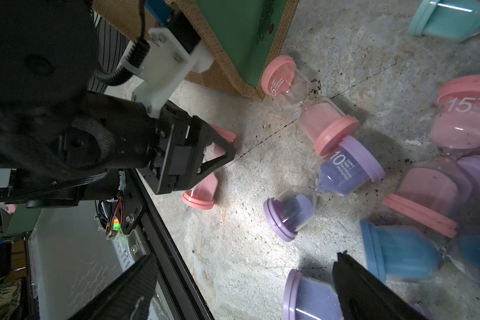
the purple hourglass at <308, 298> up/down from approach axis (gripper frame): down 8cm
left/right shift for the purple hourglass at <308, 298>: right 6cm
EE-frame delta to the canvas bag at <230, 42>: left 1cm / up 10cm / forward 15cm
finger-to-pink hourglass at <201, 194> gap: 16cm
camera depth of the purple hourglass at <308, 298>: 16cm
